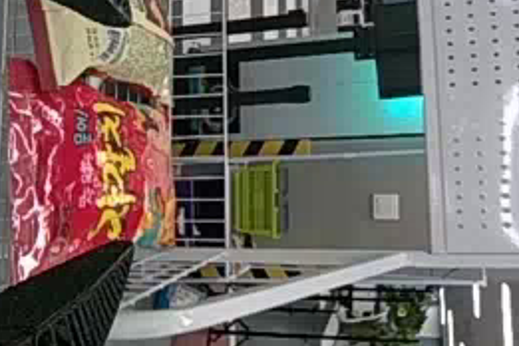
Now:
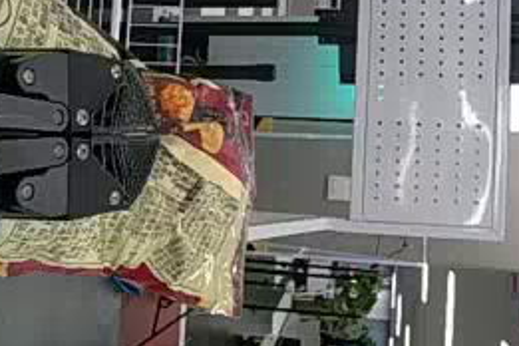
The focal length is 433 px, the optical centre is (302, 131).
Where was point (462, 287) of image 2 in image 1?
[518, 300]
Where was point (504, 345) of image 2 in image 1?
out of view
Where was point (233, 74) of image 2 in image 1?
[265, 99]
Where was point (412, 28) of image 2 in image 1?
[483, 33]
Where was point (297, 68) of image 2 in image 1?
[330, 87]
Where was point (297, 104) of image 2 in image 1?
[333, 123]
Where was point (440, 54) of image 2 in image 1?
[518, 58]
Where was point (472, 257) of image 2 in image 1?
out of view
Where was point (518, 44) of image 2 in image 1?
out of view
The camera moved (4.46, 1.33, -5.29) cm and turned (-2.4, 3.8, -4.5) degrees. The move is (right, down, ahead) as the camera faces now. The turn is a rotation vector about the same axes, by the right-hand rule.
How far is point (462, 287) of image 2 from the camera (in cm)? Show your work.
Match in image 1: (518, 300)
Lens distortion: small
Without the rotation = (518, 300) rotated by (2.4, -3.8, 4.5) degrees = (468, 289)
Parallax in x = 468 − 462 = 6 px, too small to triangulate
Estimated depth ≈ 308.1 cm
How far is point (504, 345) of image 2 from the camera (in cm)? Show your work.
Match in image 1: out of view, so can't triangulate
Estimated depth ≈ 298.4 cm
